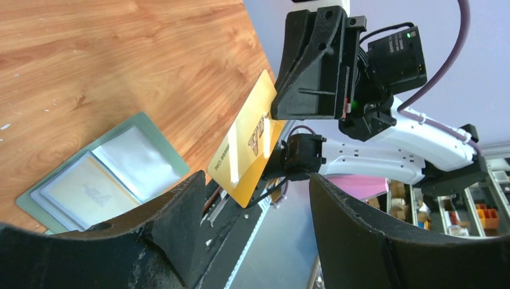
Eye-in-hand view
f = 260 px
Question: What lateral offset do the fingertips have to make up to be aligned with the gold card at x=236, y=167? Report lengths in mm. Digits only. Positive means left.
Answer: 13

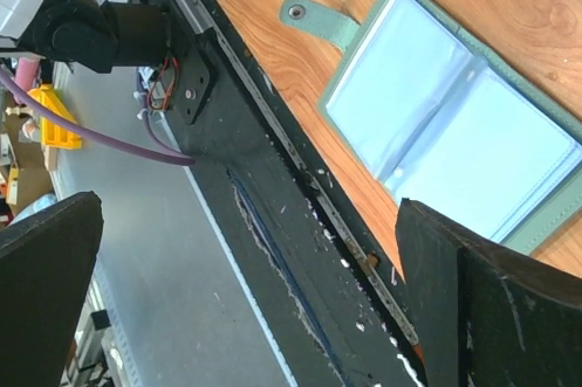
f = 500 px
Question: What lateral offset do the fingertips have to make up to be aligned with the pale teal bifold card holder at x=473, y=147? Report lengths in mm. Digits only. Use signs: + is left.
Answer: -110

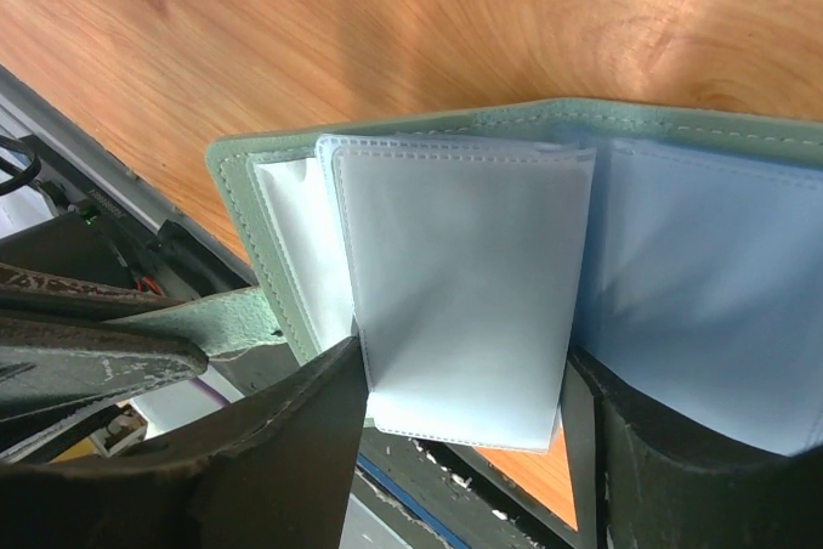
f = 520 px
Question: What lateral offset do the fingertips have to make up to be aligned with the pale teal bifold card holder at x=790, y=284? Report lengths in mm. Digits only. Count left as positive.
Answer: -64

